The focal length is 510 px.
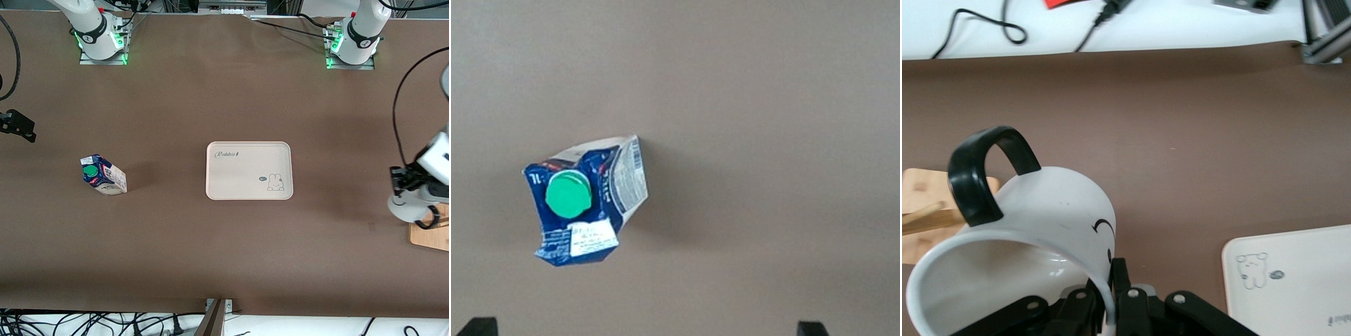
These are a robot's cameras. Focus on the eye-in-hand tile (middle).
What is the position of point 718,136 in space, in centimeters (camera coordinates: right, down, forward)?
(4.7, -3.4, 54.5)

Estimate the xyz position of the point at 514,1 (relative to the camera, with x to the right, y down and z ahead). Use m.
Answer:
(-0.172, -0.178, 0.538)

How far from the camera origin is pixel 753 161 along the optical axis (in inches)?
21.53

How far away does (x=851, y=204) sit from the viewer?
0.55m

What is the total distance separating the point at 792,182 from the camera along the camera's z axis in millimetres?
548

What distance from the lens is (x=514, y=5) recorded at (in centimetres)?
53.8

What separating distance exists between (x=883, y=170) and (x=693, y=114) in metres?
0.21

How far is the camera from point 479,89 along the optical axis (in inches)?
21.68

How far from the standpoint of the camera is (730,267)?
562 mm

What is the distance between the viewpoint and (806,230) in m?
0.55

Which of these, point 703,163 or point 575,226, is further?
point 703,163

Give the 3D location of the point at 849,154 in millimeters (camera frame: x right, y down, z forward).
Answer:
(188, -14, 541)

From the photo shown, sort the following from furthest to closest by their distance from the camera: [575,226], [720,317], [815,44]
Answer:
[720,317], [815,44], [575,226]

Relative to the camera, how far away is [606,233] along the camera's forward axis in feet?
1.20

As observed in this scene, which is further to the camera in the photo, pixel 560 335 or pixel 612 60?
pixel 560 335

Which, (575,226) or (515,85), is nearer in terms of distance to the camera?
(575,226)

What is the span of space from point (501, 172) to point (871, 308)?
0.43 metres

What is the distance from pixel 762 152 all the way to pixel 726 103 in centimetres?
6.5

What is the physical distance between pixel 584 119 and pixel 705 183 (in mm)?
149

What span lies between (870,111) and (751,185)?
149 millimetres

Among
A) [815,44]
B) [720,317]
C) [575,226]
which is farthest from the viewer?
[720,317]

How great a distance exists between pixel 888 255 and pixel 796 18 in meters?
0.28

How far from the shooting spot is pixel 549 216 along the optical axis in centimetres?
36.8
